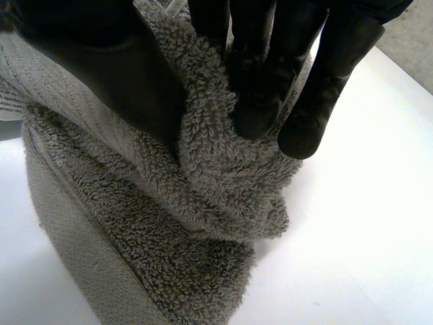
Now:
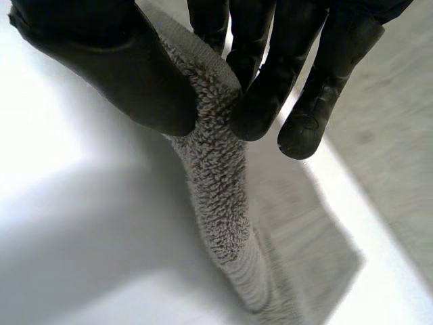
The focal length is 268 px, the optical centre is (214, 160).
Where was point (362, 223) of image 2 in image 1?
[409, 97]
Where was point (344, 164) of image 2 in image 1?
[382, 52]
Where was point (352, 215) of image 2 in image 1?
[393, 89]
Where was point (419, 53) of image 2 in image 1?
out of view
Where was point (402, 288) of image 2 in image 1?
out of view
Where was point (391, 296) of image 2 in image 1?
out of view
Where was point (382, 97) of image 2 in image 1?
out of view
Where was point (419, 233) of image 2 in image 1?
out of view
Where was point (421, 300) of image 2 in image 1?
out of view
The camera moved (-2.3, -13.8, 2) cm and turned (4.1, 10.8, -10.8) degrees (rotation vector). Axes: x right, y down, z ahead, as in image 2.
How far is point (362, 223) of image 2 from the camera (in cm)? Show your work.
In image 1: (409, 97)
Lens distortion: small
Without the rotation = (409, 97) rotated by (-4.1, -10.8, 10.8) degrees = (345, 151)
Disparity in y = 151 − 223 = -72 px
Pixels from centre = 151 − 160 = -9 px
Depth = (focal length × move down − pixels from centre × move ahead) ÷ disparity = (268 × (-13.8) − (-9) × 2) ÷ (-72) = (-3698.4 − (-18)) ÷ (-72) = -3680.4 ÷ (-72) = 51.1 cm
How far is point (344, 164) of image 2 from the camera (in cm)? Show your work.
In image 1: (382, 52)
Lens distortion: small
Without the rotation = (382, 52) rotated by (-4.1, -10.8, 10.8) degrees = (329, 107)
Disparity in y = 107 − 164 = -57 px
Pixels from centre = 107 − 160 = -53 px
Depth = (focal length × move down − pixels from centre × move ahead) ÷ disparity = (268 × (-13.8) − (-53) × 2) ÷ (-57) = (-3698.4 − (-106)) ÷ (-57) = -3592.4 ÷ (-57) = 63.0 cm
